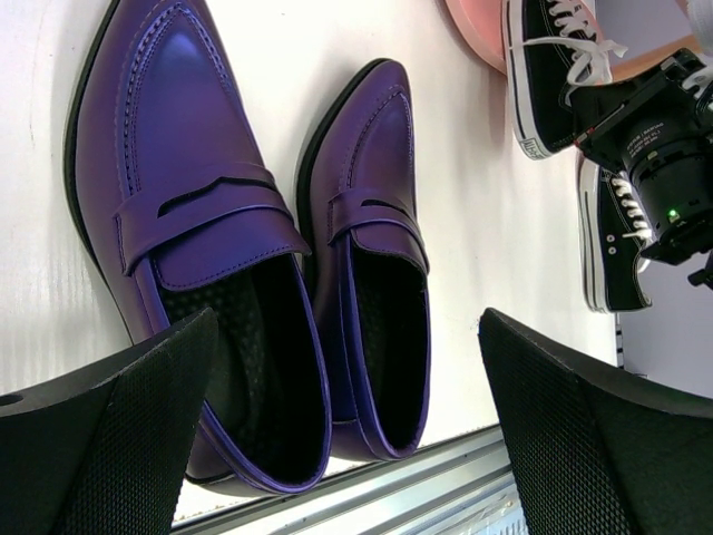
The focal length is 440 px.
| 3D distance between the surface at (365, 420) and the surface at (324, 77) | 27.2 cm |
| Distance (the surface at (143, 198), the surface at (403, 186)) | 18.0 cm |
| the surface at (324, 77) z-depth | 36.0 cm |
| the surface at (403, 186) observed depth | 32.3 cm |
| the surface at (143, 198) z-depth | 21.0 cm |
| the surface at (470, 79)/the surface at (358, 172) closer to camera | the surface at (358, 172) |
